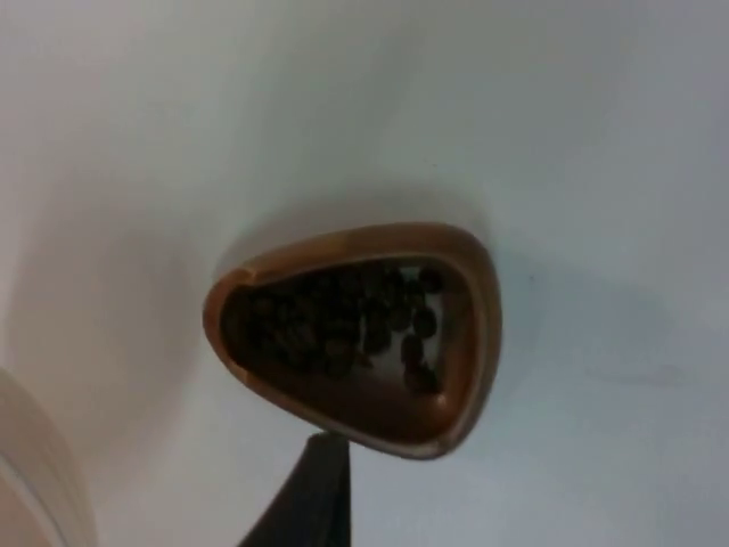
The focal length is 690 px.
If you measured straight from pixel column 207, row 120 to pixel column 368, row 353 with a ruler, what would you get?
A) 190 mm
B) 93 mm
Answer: B
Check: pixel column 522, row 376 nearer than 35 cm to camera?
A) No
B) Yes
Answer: B
